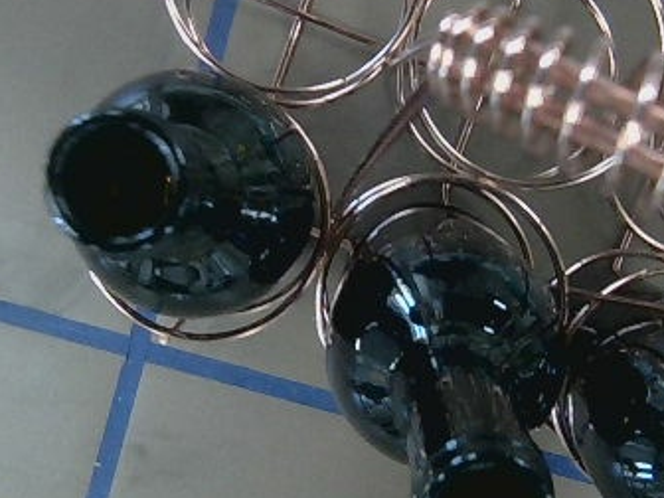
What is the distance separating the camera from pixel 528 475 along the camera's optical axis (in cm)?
17.5

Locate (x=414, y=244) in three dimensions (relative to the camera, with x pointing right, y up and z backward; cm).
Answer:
(2.5, 0.1, -27.6)

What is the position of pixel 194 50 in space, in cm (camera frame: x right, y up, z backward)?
(-5.7, 8.3, -38.7)

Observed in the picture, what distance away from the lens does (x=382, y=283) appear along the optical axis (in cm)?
26.2

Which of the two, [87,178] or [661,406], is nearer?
[87,178]

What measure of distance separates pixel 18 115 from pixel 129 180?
0.281 m

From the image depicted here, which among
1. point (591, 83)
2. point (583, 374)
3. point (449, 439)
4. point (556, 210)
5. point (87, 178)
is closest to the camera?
point (591, 83)

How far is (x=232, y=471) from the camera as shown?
0.433m

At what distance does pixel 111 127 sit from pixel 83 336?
284 millimetres

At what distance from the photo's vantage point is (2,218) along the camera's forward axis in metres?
0.424

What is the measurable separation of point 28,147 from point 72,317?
0.080 metres

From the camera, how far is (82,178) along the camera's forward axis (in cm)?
16.4

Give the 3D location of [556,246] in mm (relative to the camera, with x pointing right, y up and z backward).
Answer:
(101, 1, -407)

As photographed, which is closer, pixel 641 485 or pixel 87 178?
pixel 87 178

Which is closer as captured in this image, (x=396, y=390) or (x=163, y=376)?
(x=396, y=390)

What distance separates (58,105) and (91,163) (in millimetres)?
272

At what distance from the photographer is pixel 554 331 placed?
0.263 metres

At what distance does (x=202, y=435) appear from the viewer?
1.417ft

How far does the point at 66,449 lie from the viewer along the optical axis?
43.4 centimetres

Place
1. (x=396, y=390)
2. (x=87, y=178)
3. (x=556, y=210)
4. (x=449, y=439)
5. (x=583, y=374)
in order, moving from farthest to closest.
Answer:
(x=556, y=210)
(x=583, y=374)
(x=396, y=390)
(x=449, y=439)
(x=87, y=178)

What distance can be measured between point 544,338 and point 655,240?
0.576 ft

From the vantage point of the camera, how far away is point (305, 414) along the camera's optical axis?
430 millimetres

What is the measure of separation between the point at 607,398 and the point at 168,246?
15.9 cm
